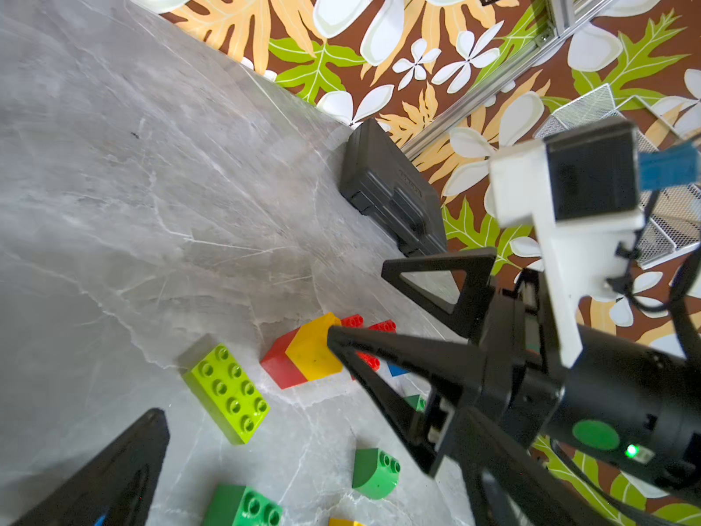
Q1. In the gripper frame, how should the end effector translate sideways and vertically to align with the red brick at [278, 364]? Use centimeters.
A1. 3 cm left; 10 cm down.

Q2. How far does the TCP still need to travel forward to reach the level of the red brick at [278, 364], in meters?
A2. 0.13 m.

